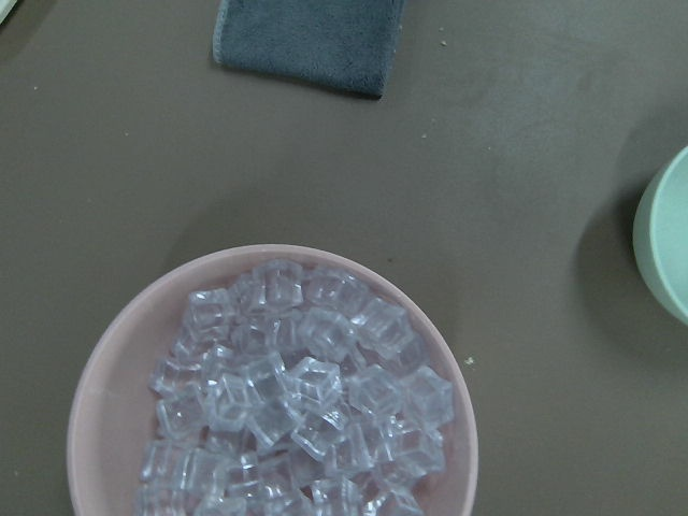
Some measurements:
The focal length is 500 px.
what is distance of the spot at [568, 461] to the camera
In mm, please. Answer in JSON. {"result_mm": 335}
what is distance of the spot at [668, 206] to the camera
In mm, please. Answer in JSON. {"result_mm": 335}
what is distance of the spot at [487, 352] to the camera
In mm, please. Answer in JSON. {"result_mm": 340}
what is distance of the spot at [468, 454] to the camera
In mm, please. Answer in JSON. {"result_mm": 252}
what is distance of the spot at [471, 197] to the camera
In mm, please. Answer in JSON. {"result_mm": 347}
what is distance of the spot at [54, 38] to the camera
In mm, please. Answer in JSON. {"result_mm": 357}
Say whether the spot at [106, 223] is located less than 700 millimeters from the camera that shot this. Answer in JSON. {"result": true}
